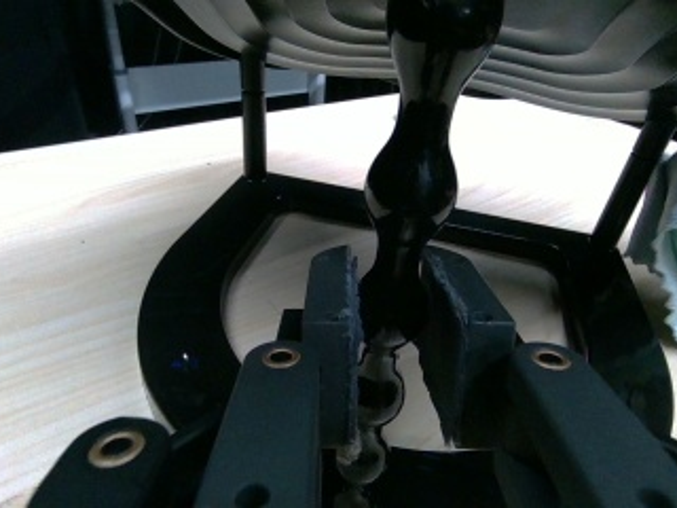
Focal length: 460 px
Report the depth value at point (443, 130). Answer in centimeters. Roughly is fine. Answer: Approx. 8 centimeters.
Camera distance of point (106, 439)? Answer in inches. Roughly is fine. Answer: Approx. 2 inches.
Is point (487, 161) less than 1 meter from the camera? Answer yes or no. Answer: Yes.
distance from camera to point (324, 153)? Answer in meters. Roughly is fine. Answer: Approx. 0.42 meters.
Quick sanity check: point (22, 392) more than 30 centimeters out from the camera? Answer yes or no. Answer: No.
